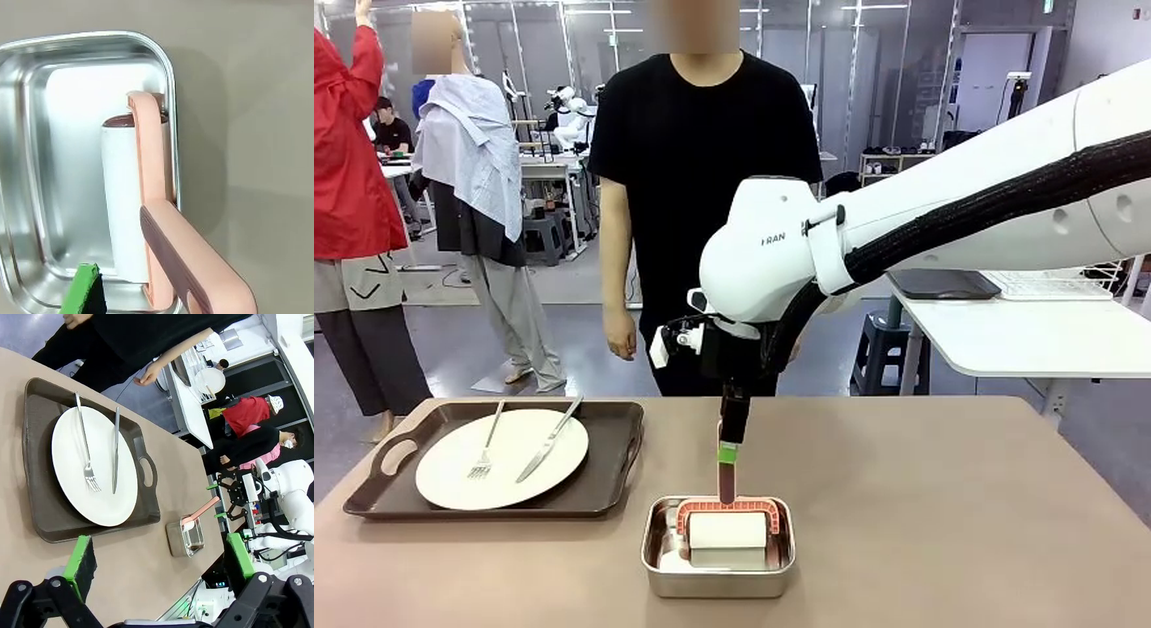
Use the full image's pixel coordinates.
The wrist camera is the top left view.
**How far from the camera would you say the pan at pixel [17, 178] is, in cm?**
The pan at pixel [17, 178] appears at a camera distance of 27.4 centimeters.

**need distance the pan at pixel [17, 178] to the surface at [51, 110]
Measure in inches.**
The pan at pixel [17, 178] and the surface at [51, 110] are 2.1 inches apart.

